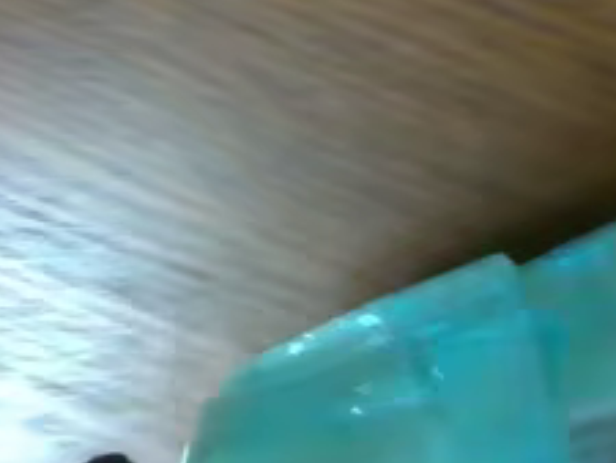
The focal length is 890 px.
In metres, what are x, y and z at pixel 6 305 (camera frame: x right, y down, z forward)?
(-0.040, 0.010, 0.133)

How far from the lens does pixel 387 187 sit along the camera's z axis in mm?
108

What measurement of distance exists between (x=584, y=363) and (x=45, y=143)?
0.076 meters

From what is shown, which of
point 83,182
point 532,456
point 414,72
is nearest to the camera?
point 532,456

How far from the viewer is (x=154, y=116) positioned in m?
0.117

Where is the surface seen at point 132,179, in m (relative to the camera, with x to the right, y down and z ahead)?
(-0.022, -0.007, 0.121)

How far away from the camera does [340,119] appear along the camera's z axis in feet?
0.354

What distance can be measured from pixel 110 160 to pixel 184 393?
1.29 inches

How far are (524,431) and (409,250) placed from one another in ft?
0.105

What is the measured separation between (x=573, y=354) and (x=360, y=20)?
4.6 cm

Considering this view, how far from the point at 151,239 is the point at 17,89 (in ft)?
0.085

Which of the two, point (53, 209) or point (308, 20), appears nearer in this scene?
point (308, 20)

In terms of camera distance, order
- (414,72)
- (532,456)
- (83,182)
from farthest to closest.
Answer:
(83,182)
(414,72)
(532,456)

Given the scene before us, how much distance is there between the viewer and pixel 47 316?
131mm

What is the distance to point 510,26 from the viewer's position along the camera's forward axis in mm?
97

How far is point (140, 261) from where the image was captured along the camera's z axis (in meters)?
0.124

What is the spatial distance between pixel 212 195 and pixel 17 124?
2.8 centimetres

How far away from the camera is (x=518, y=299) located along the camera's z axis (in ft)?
0.296

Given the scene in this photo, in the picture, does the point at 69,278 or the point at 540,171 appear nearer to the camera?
the point at 540,171

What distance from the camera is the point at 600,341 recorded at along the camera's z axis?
3.37 inches

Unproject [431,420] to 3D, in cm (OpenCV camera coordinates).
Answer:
(1.2, 1.8, 8.5)

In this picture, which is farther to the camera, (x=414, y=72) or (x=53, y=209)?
(x=53, y=209)

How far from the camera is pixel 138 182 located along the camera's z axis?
0.395 ft
